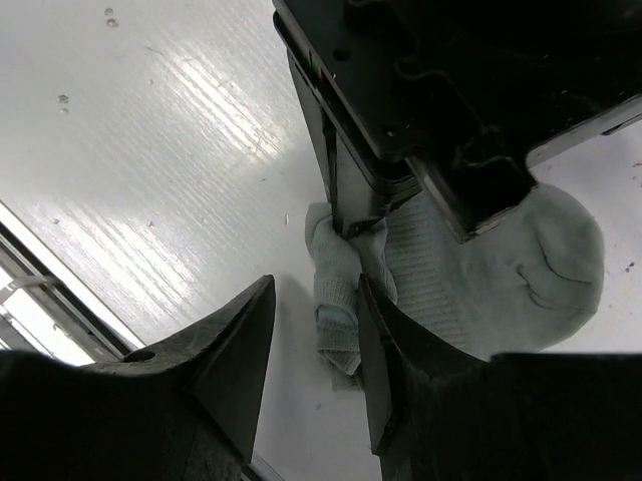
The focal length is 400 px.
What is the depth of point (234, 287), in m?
0.165
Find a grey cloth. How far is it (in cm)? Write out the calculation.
Location: (514, 290)
Endpoints: (315, 298), (602, 265)
Apparent size = √((602 − 315)² + (298 − 265)²) = 289 px
Physical size ≈ 12.5 cm
Depth = focal length × physical size ÷ apparent size = 400 × 12.5 ÷ 289 = 17.3 cm
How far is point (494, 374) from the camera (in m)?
0.035
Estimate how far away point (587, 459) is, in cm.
2.9
